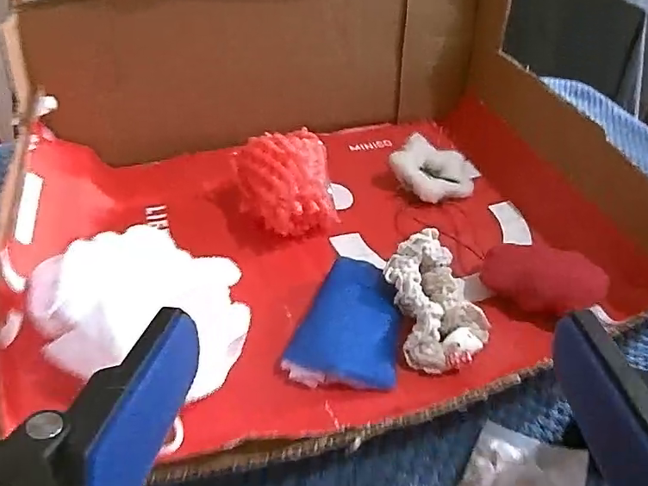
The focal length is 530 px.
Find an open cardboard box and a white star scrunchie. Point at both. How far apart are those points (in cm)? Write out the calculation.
Open cardboard box: at (239, 54), depth ≈ 35.9 cm
White star scrunchie: at (431, 176), depth ≈ 38.7 cm
Offset across the image ≈ 16.0 cm
Depth offset = 38.7 - 35.9 = 2.8 cm
Total distance = sqrt(offset across the image^2 + depth offset^2) = sqrt(16.0^2 + 2.8^2) = 16.2 cm
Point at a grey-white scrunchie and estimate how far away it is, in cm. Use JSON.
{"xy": [433, 314], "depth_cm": 25.3}
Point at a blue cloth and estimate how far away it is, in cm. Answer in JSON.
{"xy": [346, 334], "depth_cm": 24.7}
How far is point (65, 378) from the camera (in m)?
0.202
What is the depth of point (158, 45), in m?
0.330
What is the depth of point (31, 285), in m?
0.179
